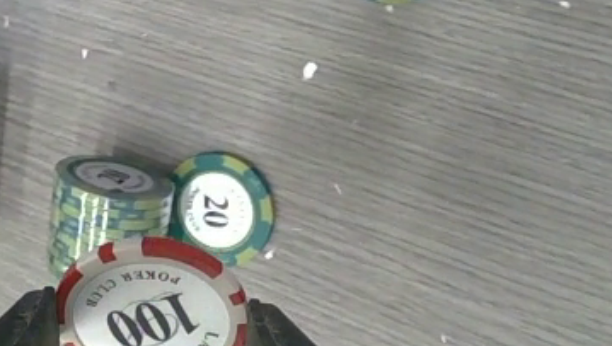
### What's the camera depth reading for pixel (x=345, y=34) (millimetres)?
I'd say 229 mm.

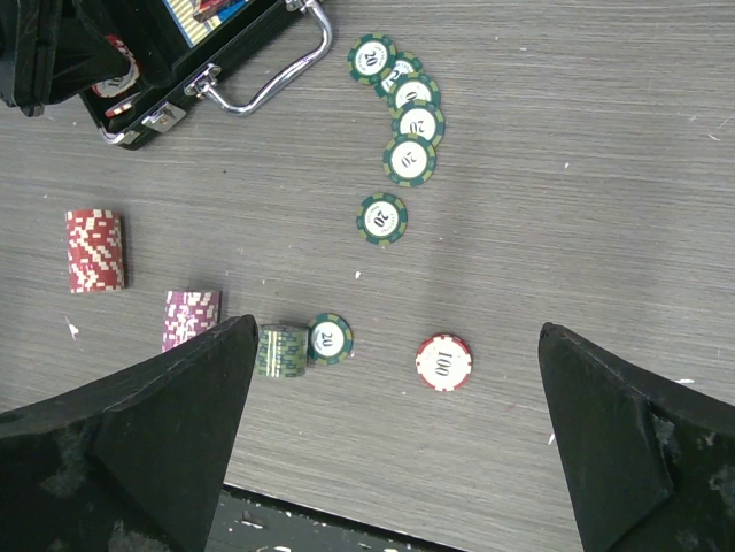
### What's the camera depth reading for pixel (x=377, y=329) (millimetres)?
I'd say 384 mm.

